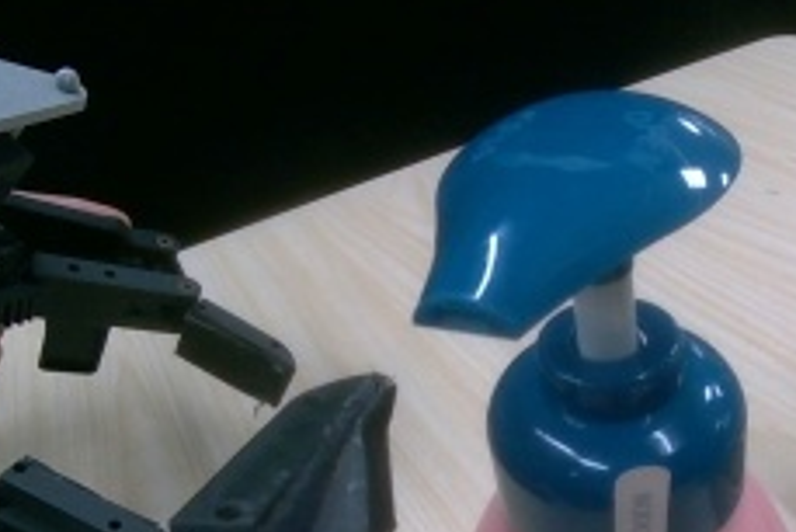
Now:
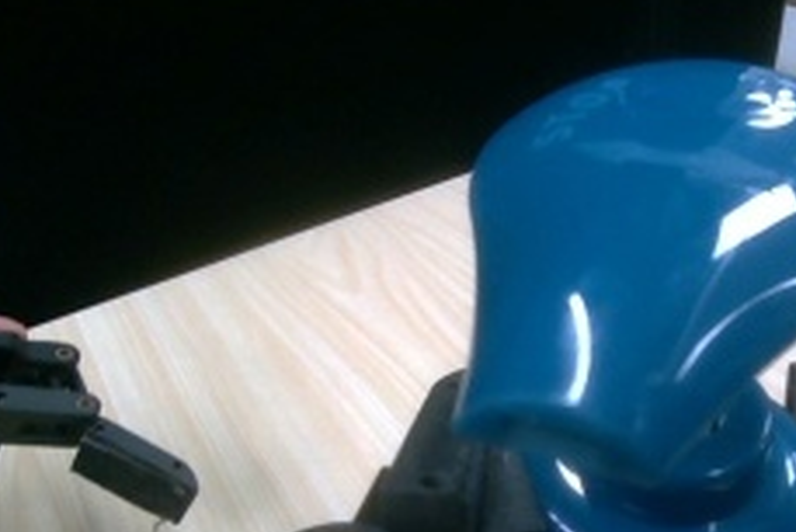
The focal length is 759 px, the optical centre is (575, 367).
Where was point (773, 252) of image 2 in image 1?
moved
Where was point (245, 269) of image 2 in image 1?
[326, 210]
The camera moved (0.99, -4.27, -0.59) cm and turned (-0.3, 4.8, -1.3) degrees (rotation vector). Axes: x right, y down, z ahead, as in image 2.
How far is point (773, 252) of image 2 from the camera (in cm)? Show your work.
Same point in image 1: it moved, so can't triangulate
Estimated depth ≈ 5.7 cm
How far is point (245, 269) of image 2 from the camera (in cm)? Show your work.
Same point in image 1: (326, 210)
Lens distortion: small
Corrected for the turn = (326, 210) rotated by (0.3, -4.8, 1.3) degrees = (257, 194)
Disparity in y = 194 - 269 = -75 px
Pixels from centre = 194 - 367 = -173 px
Depth = (focal length × move down - pixels from centre × move ahead) / disparity = (759 × (-4.27) - (-173) × (-0.59)) / (-75) = (-3240.93 - 102.07) / (-75) = -3343 / (-75) = 44.6 cm
